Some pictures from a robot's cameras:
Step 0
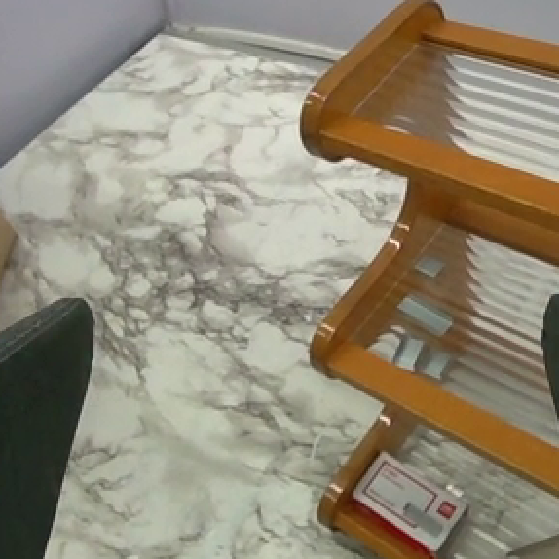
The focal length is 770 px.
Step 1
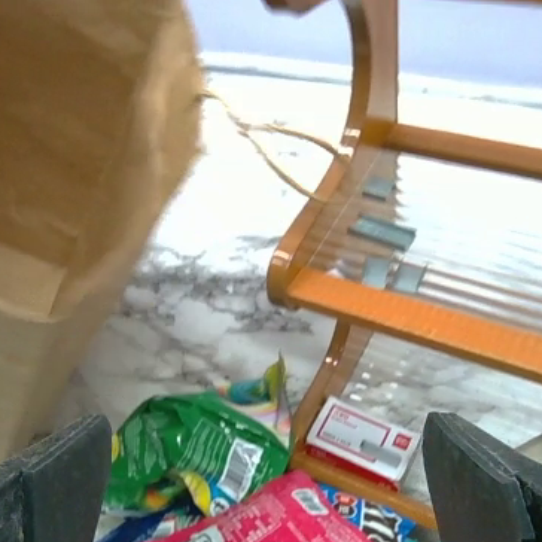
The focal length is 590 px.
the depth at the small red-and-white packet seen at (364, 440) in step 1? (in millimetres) 388
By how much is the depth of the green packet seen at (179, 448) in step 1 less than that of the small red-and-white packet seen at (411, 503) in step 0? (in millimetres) 167
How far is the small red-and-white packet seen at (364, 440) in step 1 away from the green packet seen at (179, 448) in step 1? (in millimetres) 125
